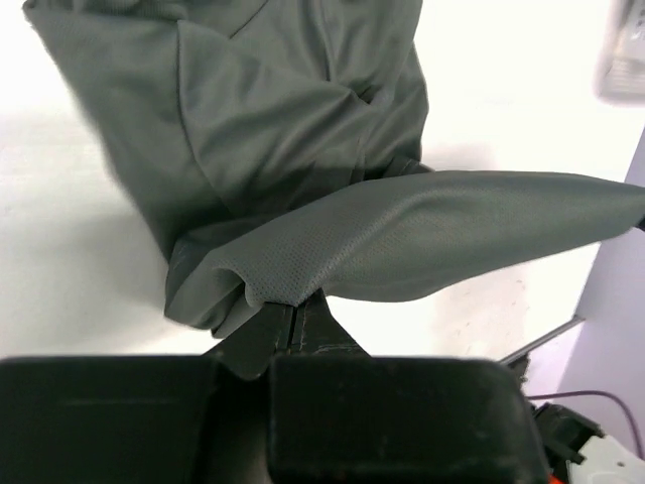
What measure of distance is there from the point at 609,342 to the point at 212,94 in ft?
2.674

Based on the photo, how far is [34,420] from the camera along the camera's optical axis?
32 millimetres

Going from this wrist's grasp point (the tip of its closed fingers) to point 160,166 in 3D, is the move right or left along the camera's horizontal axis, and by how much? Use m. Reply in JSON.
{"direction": "left", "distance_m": 0.079}

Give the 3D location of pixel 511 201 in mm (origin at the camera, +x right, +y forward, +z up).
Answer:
(85, 171, 19)

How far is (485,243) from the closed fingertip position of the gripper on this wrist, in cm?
8.4

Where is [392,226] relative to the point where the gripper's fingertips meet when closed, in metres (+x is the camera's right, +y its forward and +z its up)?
(0.035, 0.002, 0.024)

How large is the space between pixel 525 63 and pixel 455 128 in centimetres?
10.3

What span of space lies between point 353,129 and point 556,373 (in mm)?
752

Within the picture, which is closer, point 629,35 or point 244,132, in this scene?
point 244,132

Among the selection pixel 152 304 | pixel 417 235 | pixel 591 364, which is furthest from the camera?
pixel 591 364

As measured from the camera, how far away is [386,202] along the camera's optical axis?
0.504 ft

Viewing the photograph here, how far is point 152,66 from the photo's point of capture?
19.4cm

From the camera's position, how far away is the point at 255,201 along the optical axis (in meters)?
0.253

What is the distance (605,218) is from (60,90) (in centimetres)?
26.6

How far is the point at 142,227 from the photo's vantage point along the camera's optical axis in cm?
23.0

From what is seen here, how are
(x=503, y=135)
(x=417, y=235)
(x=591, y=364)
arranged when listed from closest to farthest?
1. (x=417, y=235)
2. (x=503, y=135)
3. (x=591, y=364)

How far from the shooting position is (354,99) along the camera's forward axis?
0.874 ft

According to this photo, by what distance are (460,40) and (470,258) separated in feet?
0.737

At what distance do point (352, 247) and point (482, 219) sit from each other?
0.220ft

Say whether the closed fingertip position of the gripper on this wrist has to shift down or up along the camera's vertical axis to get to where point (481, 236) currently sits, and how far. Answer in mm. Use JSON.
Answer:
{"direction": "up", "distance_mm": 21}

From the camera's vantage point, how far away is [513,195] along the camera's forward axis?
0.171 meters

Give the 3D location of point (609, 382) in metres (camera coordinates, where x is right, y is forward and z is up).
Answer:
(0.550, 0.731, -0.255)

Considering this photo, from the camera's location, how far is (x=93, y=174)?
0.206 metres

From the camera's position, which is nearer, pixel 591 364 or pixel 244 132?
pixel 244 132

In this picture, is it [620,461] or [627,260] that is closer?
[620,461]

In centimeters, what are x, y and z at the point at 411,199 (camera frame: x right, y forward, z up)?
(3.8, 15.6, 1.8)

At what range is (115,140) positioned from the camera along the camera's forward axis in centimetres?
20.3
